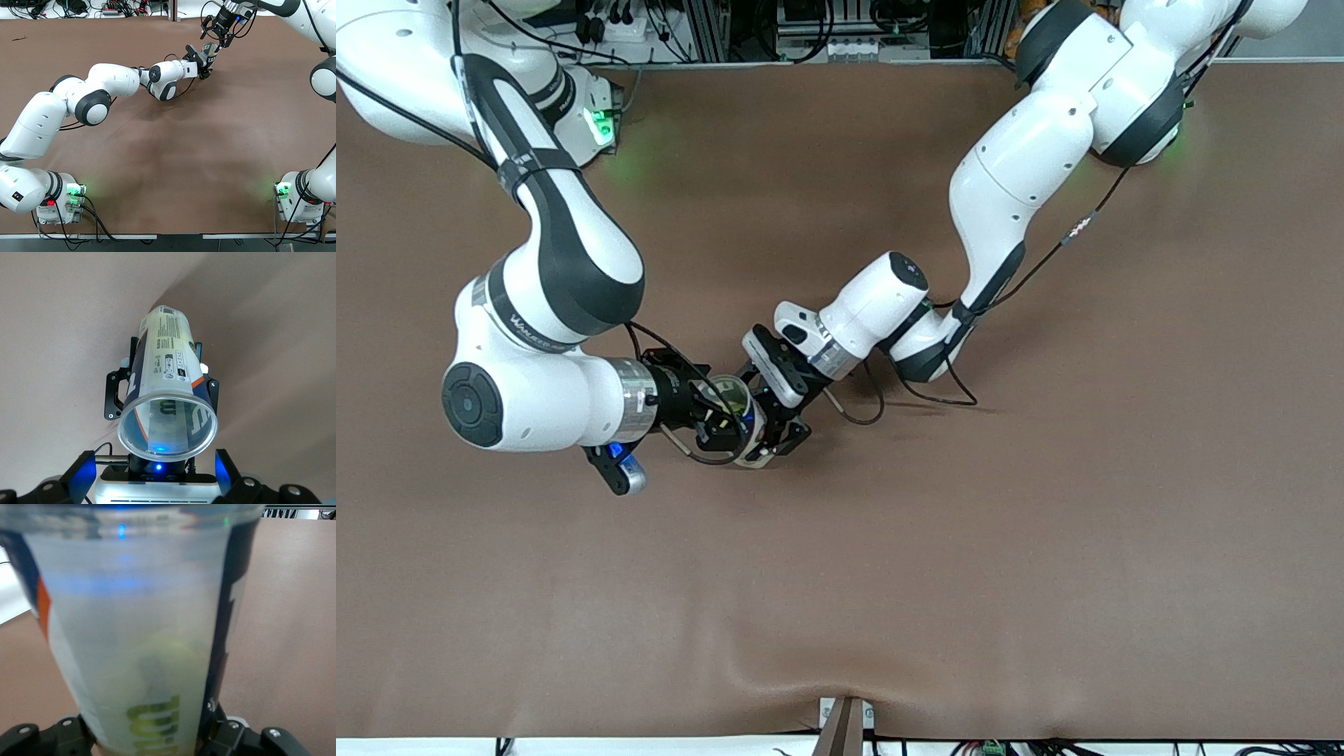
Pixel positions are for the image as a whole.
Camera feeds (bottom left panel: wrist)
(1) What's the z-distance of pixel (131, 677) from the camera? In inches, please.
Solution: The distance from the camera to pixel (131, 677) is 3 in.
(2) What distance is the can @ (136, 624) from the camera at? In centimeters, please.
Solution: The depth of the can @ (136, 624) is 6 cm.
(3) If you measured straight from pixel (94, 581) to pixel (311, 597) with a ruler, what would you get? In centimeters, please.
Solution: Taking depth into account, pixel (94, 581) and pixel (311, 597) are 46 cm apart.
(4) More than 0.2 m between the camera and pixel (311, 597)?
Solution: yes
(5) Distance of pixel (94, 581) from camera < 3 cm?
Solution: no
